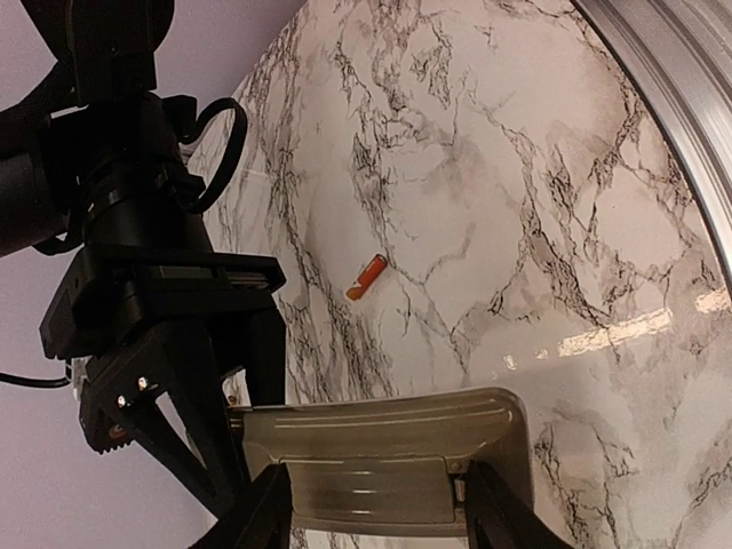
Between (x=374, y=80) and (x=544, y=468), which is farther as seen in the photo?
(x=374, y=80)

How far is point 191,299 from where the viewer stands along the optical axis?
12.0 centimetres

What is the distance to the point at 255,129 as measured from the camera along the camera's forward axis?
490mm

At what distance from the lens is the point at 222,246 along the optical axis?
52.7 cm

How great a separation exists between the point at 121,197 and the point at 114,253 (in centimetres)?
4.2

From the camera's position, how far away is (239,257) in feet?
0.52

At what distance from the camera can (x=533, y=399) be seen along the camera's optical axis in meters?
0.20

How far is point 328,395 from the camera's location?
1.071ft

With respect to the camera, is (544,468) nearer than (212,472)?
No

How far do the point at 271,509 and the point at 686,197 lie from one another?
0.701ft

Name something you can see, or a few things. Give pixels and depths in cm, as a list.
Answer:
- plastic tray [378, 429]: 10.5 cm
- metal rail [675, 103]: 14.6 cm

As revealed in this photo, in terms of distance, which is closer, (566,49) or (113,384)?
(113,384)

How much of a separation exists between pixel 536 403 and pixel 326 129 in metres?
0.31

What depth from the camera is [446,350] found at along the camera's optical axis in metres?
0.24

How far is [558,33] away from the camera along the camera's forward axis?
0.640ft

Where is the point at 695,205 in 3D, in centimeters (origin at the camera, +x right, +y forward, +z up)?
(15.9, 14.1, 3.8)

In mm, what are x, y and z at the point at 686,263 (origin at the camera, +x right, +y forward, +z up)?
(152, 144, 9)

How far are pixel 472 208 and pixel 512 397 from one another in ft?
0.54
